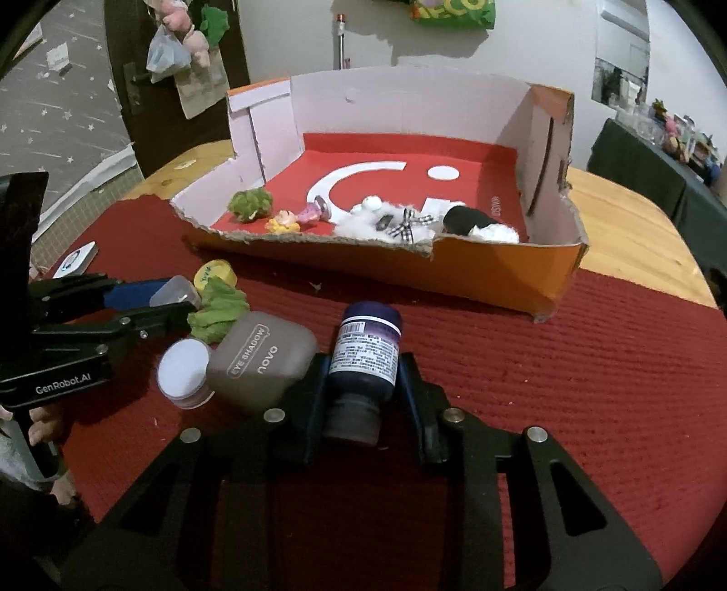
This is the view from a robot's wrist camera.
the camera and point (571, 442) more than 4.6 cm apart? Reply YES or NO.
YES
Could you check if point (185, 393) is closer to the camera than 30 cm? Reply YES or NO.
YES
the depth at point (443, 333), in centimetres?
Around 13.4 cm
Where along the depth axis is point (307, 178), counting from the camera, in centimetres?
Around 26.6 cm
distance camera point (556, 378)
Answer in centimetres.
Around 11.0 cm
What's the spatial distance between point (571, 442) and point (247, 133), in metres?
Around 0.343 m
